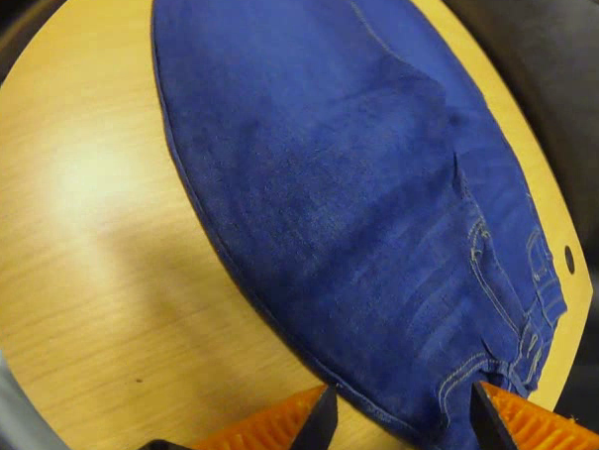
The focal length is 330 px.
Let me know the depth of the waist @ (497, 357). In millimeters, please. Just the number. 190
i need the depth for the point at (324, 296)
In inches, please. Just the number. 6.2
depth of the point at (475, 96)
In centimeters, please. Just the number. 35.8
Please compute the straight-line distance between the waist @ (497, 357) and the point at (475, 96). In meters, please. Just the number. 0.381
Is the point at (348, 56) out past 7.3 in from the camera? Yes
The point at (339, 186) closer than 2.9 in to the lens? No
